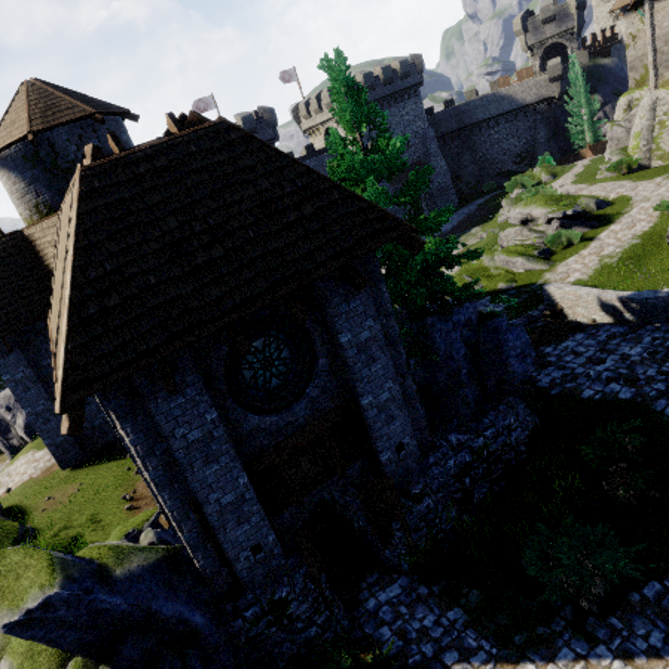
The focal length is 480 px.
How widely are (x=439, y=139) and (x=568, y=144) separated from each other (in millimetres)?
14042

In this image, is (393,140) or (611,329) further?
(611,329)

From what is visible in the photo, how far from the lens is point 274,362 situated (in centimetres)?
947

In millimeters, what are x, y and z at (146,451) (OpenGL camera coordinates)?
(-3297, -2039, -7906)

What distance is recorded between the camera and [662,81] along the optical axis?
113 feet

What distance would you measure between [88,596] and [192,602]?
6.37ft

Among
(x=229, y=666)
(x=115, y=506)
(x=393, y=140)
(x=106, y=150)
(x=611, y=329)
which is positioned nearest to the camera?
(x=229, y=666)

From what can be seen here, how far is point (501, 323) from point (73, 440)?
16201mm

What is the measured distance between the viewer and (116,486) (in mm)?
15376

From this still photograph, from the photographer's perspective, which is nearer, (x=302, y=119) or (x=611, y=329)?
(x=611, y=329)

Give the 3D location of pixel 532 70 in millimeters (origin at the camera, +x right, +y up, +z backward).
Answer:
(22912, 31065, -60194)

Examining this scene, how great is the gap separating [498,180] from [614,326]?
5118 cm

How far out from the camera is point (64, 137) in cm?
1655

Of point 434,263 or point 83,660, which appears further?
point 434,263

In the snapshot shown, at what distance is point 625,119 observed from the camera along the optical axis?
124 feet

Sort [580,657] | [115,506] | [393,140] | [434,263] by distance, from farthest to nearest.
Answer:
[115,506] → [434,263] → [393,140] → [580,657]

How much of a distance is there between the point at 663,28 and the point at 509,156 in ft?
93.9

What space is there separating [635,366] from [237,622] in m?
11.8

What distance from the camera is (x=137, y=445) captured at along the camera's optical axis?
7.81m

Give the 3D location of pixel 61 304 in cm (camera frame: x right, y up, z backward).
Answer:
(-561, 62, -915)

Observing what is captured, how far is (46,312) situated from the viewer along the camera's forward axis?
16.5 metres

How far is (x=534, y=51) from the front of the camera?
5926cm

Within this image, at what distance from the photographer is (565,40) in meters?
57.6
